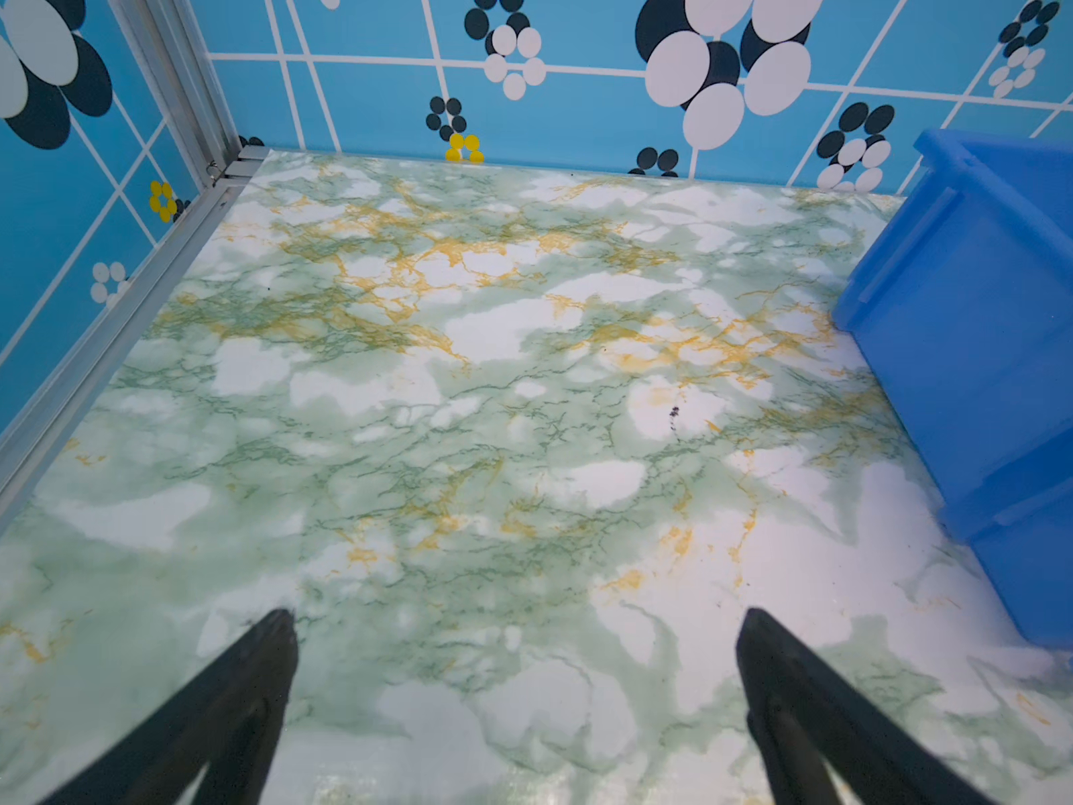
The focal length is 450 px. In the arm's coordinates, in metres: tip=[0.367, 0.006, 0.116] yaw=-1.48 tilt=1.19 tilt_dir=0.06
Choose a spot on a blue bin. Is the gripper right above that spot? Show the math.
Blue bin: pixel (984, 303)
Where the gripper would land: (491, 709)
Offset right in the picture ≈ 0.234 m
Offset up in the picture ≈ 0.140 m
Picture right, in the arm's axes = (cos(yaw), sin(yaw)) = (cos(-1.48), sin(-1.48)) = (0.091, -0.996)
Picture up, in the arm's axes = (-sin(yaw), cos(yaw)) = (0.996, 0.091)
Move = offset right × picture right + offset up × picture up = 0.234 × (0.091, -0.996) + 0.140 × (0.996, 0.091) = (0.161, -0.220) m
New position = tip + move = (0.367, 0.006) + (0.161, -0.220) = (0.528, -0.214) m
Length of the move = √(0.161² + (-0.220)²) = 0.273 m
Lined up (within 0.02 m)? 0.273 ≥ 0.02, so no
